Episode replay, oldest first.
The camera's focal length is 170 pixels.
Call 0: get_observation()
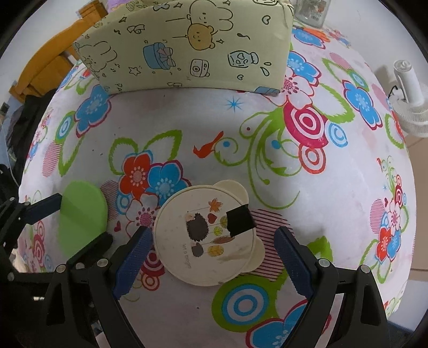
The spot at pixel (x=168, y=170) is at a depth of 131 mm.
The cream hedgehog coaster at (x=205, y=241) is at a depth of 108 mm.
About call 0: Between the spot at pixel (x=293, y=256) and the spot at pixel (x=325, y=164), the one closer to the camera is the spot at pixel (x=293, y=256).
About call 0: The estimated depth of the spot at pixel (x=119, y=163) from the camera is 136 mm.
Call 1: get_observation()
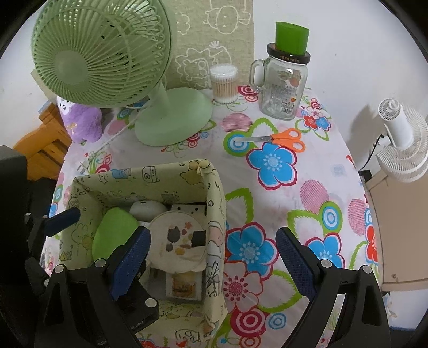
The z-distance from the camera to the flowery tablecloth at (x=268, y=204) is 222 mm.
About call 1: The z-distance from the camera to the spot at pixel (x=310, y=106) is 300 mm.
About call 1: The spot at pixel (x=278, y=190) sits 228 mm from the camera.
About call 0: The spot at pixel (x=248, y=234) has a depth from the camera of 108 mm.
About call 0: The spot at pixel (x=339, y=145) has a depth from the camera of 124 mm.
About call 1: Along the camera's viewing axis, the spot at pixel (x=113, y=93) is 148 mm out.
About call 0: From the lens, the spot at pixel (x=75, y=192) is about 120 mm away.
